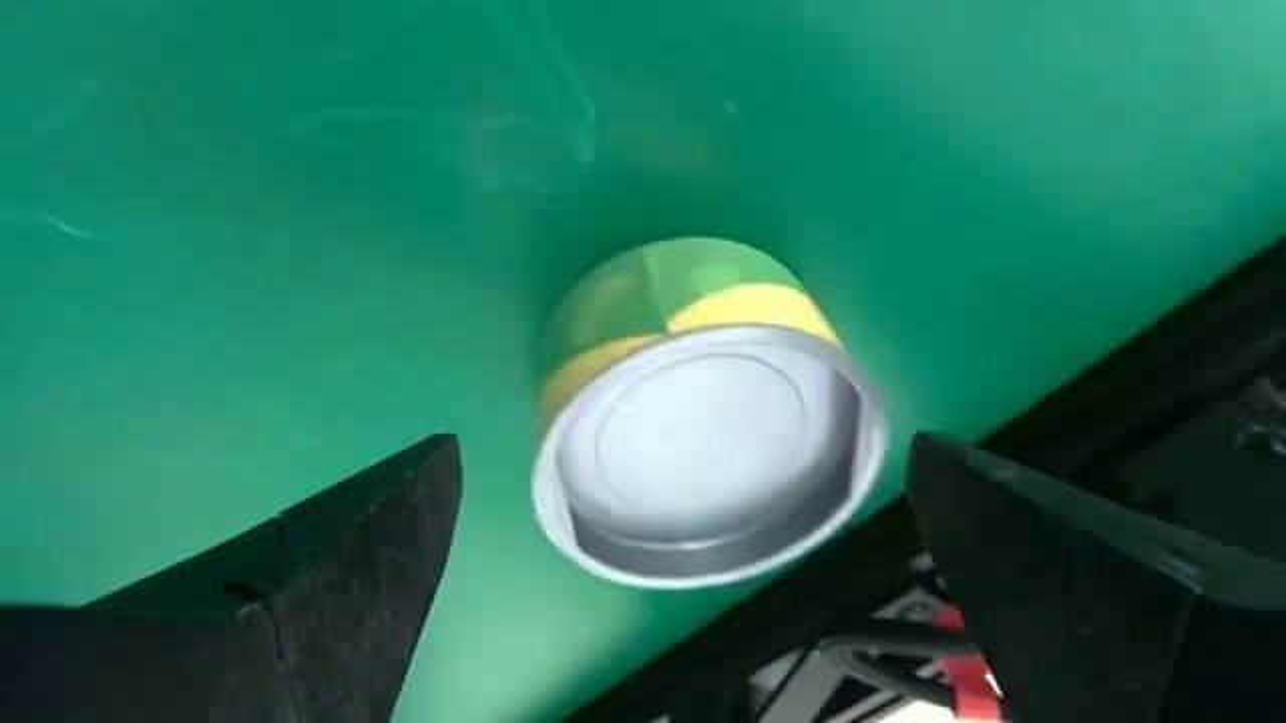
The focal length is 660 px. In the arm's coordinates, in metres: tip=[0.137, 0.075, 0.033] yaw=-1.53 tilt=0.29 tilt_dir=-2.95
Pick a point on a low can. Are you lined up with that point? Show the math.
Low can: pixel (702, 442)
Spot straight below the gripper: (695, 421)
Gap right in the image ≈ 0.002 m
Gap up in the image ≈ -0.006 m
Image right, in the arm's axes = (cos(yaw), sin(yaw)) = (cos(-1.53), sin(-1.53)) = (0.041, -0.999)
Image up, in the arm's axes = (-sin(yaw), cos(yaw)) = (0.999, 0.041)
Move = gap right × image right + gap up × image up = 0.002 × (0.041, -0.999) + (-0.006) × (0.999, 0.041) = (-0.006, -0.002) m
Target = tip + move = (0.137, 0.075) + (-0.006, -0.002) = (0.131, 0.073) m
Length of the move = √((-0.006)² + (-0.002)²) = 0.006 m
Lined up (within 0.02 m)? 0.006 < 0.02, so yes
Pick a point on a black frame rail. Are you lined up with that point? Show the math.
Black frame rail: pixel (1126, 382)
Spot straight below the gripper: (695, 421)
Gap right in the image ≈ 0.109 m
Gap up in the image ≈ -0.020 m (measured parallel to the ground, though from here the point appears above the landing spot)
Image right, in the arm's axes = (cos(yaw), sin(yaw)) = (cos(-1.53), sin(-1.53)) = (0.041, -0.999)
Image up, in the arm's axes = (-sin(yaw), cos(yaw)) = (0.999, 0.041)
Move = gap right × image right + gap up × image up = 0.109 × (0.041, -0.999) + (-0.020) × (0.999, 0.041) = (-0.016, -0.110) m
Target = tip + move = (0.137, 0.075) + (-0.016, -0.110) = (0.121, -0.035) m
Length of the move = √((-0.016)² + (-0.110)²) = 0.111 m
Lined up (within 0.02 m)? 0.111 ≥ 0.02, so no
